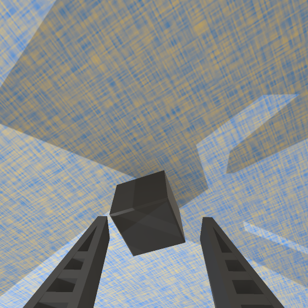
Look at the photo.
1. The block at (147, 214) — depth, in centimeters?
10.8
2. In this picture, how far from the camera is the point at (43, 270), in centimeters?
16.9
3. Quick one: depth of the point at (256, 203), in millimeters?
144
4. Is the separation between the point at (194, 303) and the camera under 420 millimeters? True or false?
True
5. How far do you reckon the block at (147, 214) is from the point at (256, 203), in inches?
3.3
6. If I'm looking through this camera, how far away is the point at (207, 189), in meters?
0.138
